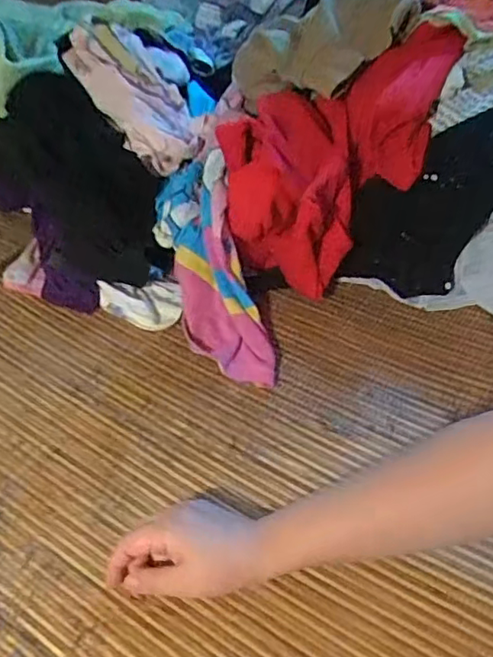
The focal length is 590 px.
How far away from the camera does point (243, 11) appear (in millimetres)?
972

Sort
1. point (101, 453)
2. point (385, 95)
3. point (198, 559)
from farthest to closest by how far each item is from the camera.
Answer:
point (385, 95) > point (101, 453) > point (198, 559)

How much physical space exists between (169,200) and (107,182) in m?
0.076

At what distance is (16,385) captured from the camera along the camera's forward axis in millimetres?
597

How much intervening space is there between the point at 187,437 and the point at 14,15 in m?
0.936

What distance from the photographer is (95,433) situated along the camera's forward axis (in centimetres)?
56.2

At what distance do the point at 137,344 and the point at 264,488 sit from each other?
0.213 meters

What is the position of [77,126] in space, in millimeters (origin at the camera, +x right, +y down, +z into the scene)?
(-204, -244, 726)

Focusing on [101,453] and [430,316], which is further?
[430,316]

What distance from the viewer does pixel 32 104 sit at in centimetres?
79.2

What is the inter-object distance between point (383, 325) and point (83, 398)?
32.2cm

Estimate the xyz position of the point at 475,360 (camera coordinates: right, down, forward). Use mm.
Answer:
(228, 32, 587)

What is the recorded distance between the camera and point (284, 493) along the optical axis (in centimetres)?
51.3

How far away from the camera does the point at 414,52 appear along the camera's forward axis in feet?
2.123

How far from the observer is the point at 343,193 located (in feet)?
2.107

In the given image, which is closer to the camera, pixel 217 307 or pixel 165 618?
pixel 165 618

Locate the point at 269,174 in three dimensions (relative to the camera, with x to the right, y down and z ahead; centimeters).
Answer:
(2.3, -15.5, 60.2)

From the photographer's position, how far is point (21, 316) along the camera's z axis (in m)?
0.655

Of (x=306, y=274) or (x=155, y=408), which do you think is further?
(x=306, y=274)

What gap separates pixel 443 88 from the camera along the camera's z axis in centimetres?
63.8

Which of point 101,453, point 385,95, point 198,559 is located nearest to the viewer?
point 198,559

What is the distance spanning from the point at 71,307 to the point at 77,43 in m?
0.306

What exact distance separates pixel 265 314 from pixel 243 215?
0.115 m
